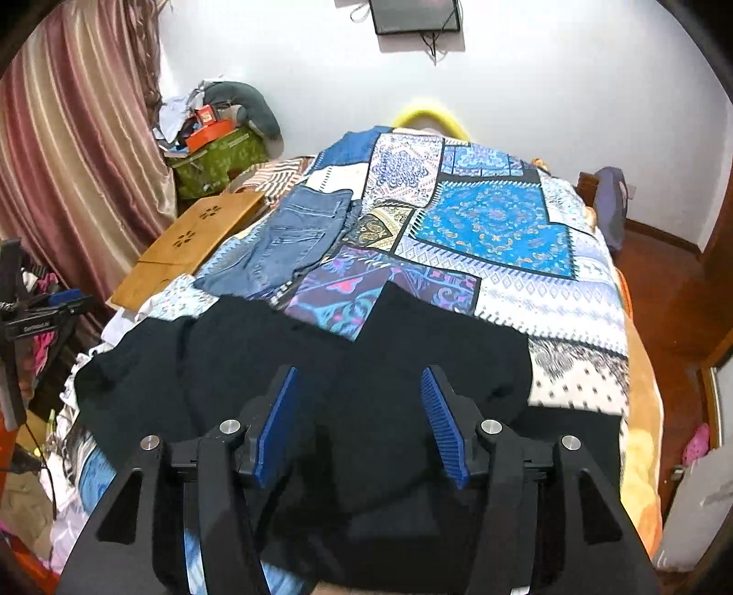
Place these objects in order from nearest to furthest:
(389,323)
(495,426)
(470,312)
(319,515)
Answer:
1. (495,426)
2. (319,515)
3. (389,323)
4. (470,312)

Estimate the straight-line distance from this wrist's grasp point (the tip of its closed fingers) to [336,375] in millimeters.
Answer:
103

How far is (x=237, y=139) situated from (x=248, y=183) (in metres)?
0.680

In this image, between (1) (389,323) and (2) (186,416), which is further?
(1) (389,323)

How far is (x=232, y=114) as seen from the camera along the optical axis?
1.240 meters

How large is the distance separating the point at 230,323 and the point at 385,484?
21.9 cm

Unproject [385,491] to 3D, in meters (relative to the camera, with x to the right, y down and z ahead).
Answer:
(0.018, 0.126, 0.159)

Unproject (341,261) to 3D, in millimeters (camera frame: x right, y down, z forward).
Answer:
(-22, -54, 353)

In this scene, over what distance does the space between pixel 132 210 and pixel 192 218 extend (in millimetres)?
886

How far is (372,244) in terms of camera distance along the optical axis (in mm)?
401

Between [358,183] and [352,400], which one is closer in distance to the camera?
[352,400]

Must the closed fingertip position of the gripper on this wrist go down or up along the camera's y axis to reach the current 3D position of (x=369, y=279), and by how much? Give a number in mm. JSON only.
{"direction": "up", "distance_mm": 66}

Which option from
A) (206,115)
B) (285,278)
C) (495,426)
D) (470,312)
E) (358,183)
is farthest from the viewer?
(206,115)

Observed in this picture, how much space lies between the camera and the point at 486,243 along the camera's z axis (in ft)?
1.305

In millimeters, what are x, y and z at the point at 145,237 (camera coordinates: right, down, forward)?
(-1265, -394, 1295)

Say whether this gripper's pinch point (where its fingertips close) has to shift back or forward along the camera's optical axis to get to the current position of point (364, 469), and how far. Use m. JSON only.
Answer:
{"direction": "forward", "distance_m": 0.042}

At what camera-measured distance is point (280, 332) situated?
264 millimetres

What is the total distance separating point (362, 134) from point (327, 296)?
607 mm

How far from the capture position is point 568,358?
0.252m

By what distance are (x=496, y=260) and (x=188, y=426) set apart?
42.2 centimetres

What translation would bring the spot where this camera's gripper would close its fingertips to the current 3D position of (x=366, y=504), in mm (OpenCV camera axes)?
(4, 96, 24)

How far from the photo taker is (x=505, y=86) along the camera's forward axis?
0.919 meters

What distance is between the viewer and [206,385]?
8.73 inches

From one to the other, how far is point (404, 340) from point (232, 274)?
1.212 feet

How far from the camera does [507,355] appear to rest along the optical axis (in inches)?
9.42

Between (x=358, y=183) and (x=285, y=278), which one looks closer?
(x=285, y=278)

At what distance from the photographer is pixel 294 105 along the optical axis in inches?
52.38
